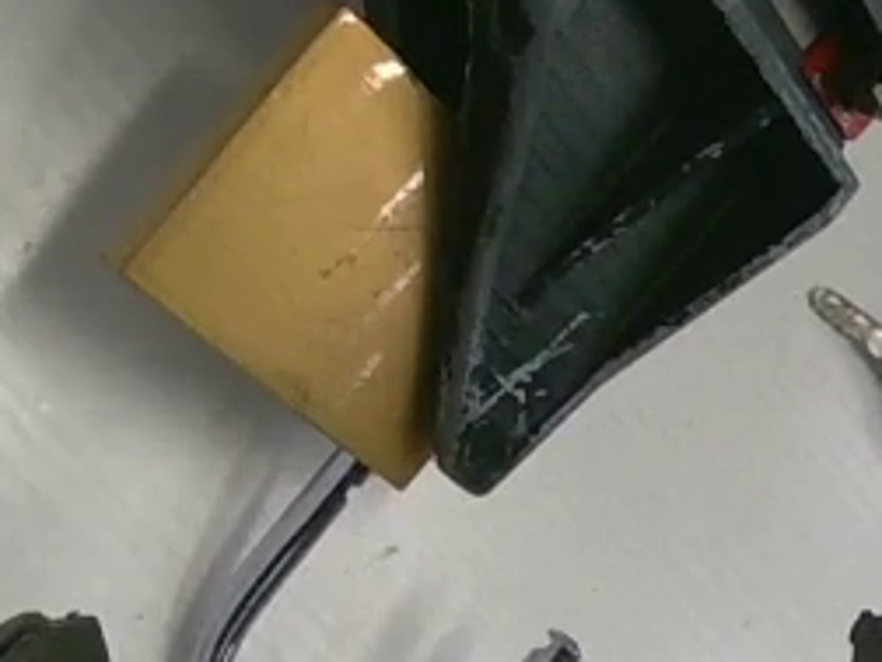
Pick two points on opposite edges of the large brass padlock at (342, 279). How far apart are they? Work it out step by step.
Physical span ≈ 4.2 cm
Endpoints: (258, 381), (438, 166)
Apparent span = √((438 − 258)² + (381 − 166)²) = 280 px
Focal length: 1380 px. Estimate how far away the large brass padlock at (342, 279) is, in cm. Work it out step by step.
Distance from the camera = focal length × physical span / apparent span = 1380 × 4.2 / 280 = 20.7 cm
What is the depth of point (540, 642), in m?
0.277
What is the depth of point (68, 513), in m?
0.225
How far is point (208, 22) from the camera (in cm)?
23.7
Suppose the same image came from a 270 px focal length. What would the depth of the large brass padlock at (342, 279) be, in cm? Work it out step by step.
Distance from the camera = focal length × physical span / apparent span = 270 × 4.2 / 280 = 4.0 cm
